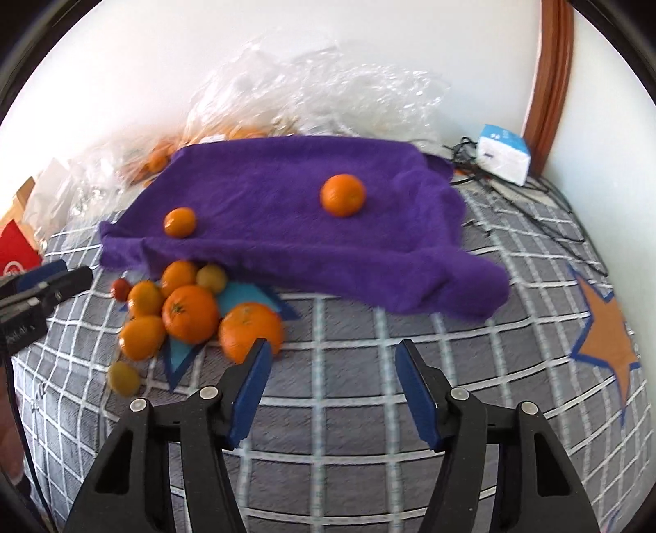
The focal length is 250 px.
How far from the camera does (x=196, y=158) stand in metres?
0.298

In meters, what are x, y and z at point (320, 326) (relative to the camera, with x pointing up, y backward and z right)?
(-0.032, -0.172, -0.008)

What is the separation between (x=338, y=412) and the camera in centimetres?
13.5

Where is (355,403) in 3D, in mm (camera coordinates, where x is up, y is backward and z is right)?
(-74, -138, 13)

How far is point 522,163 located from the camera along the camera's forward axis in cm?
27.5

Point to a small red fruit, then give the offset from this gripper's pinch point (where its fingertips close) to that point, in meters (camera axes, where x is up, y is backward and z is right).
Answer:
[120, 288], offset (0.028, -0.044, -0.198)

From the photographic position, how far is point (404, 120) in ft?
1.112

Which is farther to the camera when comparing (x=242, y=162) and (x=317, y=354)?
(x=242, y=162)

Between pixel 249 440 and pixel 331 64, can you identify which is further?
pixel 331 64

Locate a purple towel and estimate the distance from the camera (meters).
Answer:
(287, 205), 0.248 meters

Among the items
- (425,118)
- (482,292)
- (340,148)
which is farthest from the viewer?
(425,118)

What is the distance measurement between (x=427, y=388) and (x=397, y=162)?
0.276 metres

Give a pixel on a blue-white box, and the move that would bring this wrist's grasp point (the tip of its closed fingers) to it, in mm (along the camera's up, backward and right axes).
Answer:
(504,154), offset (228, -157, 262)

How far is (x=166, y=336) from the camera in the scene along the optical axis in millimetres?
163

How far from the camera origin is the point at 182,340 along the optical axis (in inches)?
5.83

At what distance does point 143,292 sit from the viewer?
6.24 inches

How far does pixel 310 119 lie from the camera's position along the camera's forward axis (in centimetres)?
31.6

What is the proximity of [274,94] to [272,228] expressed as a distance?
0.926 feet

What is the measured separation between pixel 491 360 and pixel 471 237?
122 millimetres

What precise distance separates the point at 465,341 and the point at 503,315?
0.043 metres
